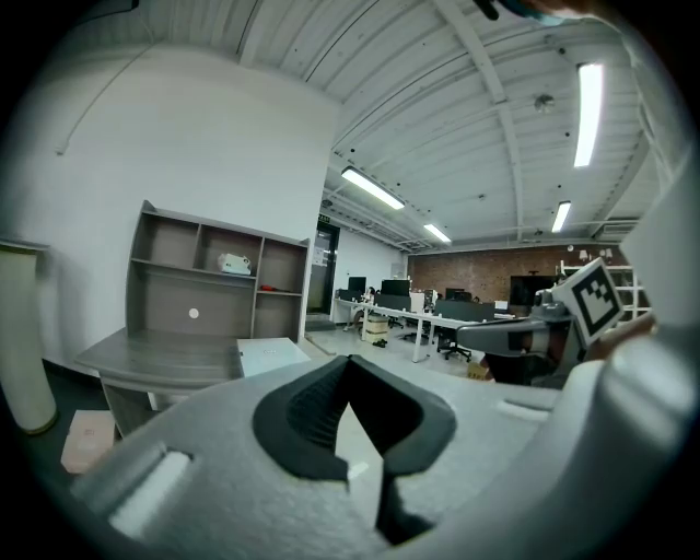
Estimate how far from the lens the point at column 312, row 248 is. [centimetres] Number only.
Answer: 106.2
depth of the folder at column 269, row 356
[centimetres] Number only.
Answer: 53.8
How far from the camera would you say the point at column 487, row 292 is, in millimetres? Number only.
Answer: 3749
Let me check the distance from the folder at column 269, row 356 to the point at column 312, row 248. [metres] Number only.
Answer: 0.707
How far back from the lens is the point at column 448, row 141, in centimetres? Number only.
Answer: 147.1
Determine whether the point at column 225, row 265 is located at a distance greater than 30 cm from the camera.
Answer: Yes
